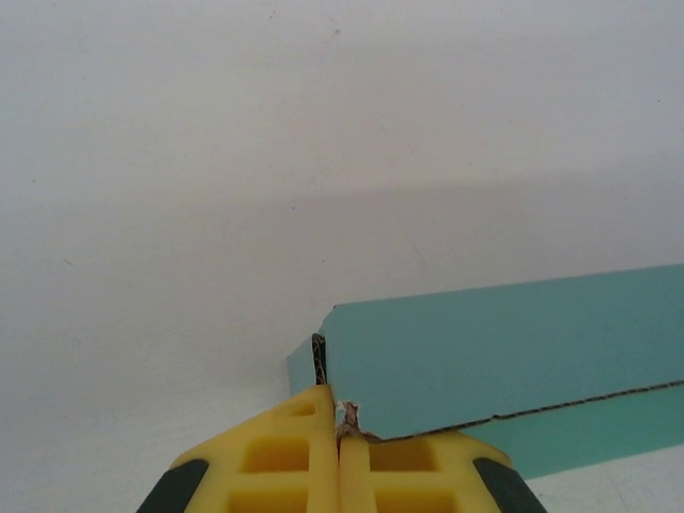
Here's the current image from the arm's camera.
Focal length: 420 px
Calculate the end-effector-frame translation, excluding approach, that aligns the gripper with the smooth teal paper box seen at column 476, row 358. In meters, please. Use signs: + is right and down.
(0.026, -0.017)
